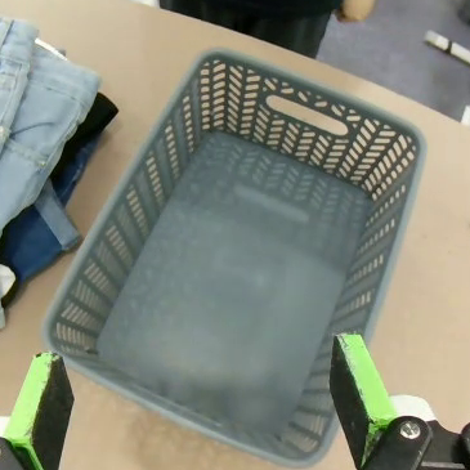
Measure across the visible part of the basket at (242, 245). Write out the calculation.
Real span ≈ 21.9 cm
Edge pixels: (111, 197), (379, 307)
Span in pixels = √((379 − 111)² + (307 − 197)²) = 290 px
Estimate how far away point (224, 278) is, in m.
0.458
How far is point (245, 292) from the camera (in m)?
0.454
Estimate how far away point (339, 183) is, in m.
0.499
